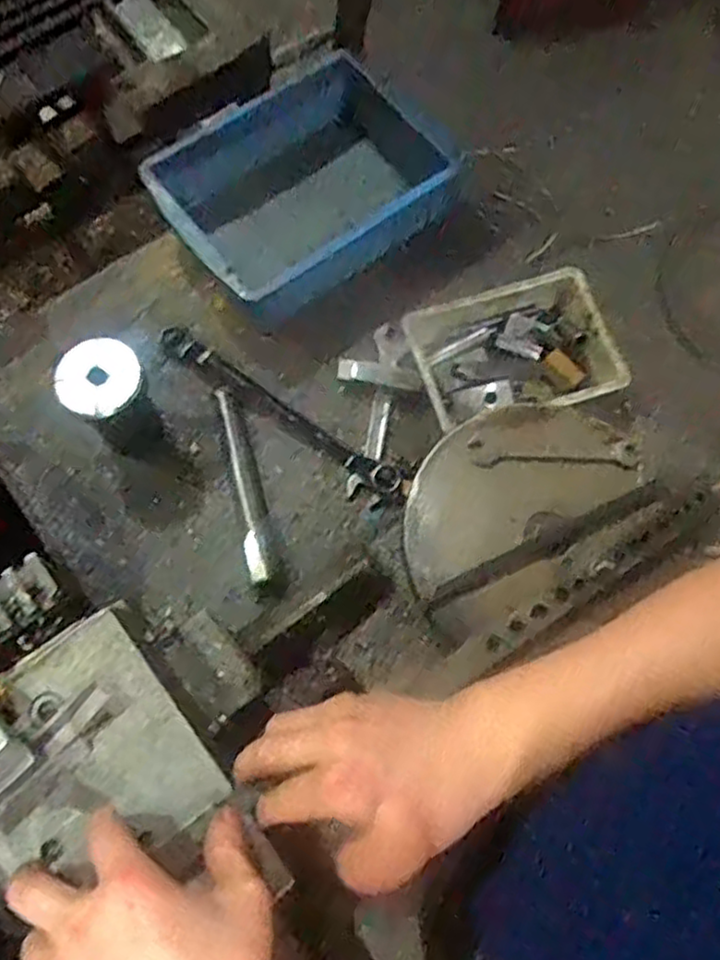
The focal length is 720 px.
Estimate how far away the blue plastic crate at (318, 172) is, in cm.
67.1
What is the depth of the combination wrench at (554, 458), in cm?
49.1
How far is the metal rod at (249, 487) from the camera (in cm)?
61.6
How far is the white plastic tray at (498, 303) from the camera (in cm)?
64.3
